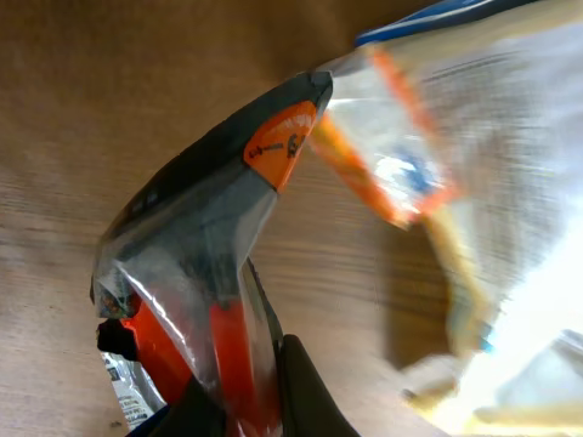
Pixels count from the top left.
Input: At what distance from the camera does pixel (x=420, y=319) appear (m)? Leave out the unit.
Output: 0.232
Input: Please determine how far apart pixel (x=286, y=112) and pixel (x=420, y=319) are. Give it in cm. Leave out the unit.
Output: 18.1
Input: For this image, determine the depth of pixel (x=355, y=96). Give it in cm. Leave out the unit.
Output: 11.6
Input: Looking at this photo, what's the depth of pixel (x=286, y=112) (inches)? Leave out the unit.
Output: 3.5
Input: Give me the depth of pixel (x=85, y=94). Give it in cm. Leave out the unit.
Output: 18.3
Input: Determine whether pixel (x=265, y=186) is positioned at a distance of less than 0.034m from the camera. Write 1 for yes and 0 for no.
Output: 0
